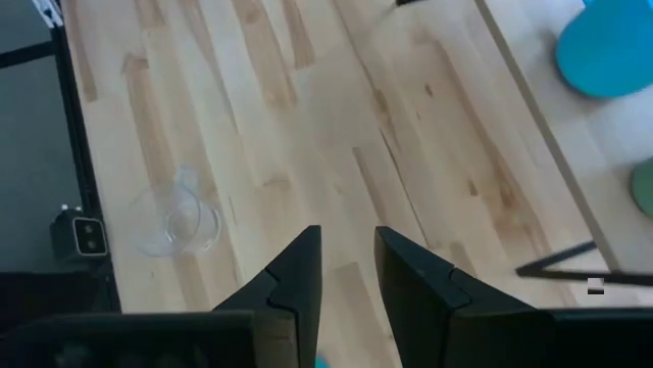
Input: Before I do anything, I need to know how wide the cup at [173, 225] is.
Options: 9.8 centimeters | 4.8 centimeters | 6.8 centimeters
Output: 9.8 centimeters
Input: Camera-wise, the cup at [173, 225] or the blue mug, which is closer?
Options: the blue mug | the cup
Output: the blue mug
